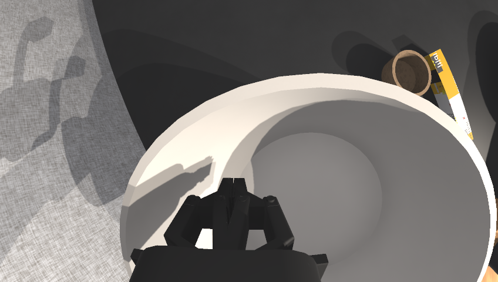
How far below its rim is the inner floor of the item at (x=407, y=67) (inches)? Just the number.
1.0

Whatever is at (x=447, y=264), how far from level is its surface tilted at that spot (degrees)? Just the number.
86

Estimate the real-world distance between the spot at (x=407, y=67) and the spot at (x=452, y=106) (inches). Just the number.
2.3

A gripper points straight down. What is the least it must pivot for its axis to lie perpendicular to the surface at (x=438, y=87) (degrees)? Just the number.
90

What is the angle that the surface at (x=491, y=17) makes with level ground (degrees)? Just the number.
0

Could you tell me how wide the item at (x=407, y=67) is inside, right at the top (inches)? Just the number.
1.4

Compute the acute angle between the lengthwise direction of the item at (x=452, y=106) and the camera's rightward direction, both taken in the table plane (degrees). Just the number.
62

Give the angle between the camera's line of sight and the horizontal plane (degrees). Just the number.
74

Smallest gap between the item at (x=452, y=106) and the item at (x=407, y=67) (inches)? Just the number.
0.5

